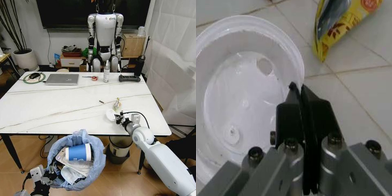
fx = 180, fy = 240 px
[request] What's the depth of the white plastic lid at (226, 89) in this frame?
A. 16.5 cm B. 25.1 cm C. 38.1 cm
[reply] A
[request] In the actual world, the point at (282, 76) is how far from the white plastic lid at (226, 89)?
A. 5.5 cm B. 3.0 cm
[reply] A
[request] Find the depth of the point at (206, 92).
A. 5.6 cm B. 9.5 cm C. 16.1 cm D. 27.4 cm
[reply] C
[request] Looking at this photo, what's the depth of the point at (359, 110)?
A. 9.7 cm B. 14.6 cm
[reply] B
[request] Tell me the distance from the viewpoint to the point at (282, 76).
A. 10.5 cm B. 6.7 cm C. 16.4 cm
[reply] C
[request] Distance of the point at (248, 122) from camera < 32 cm?
A. Yes B. No
[reply] A
[request] The point at (366, 7) — depth?
A. 18.8 cm B. 5.4 cm C. 10.1 cm
[reply] A
